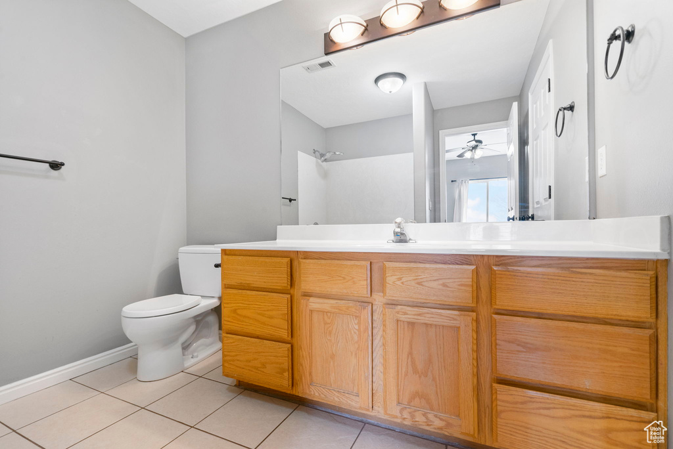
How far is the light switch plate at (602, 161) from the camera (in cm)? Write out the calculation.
Edges: (601, 146), (602, 177)
True size ~ 12.4 cm
Size in pixels = sqrt((602 - 601)**2 + (177 - 146)**2) = 31 px
Focal length ~ 290 px
Distance = focal length * true size / size in pixels = 290 * 12.4 / 31 = 116.0 cm
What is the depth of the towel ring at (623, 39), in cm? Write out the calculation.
Edges: (631, 24), (606, 78)
True size ~ 21.0 cm
Size in pixels = sqrt((631 - 606)**2 + (78 - 24)**2) = 60 px
Distance = focal length * true size / size in pixels = 290 * 21.0 / 60 = 101.5 cm
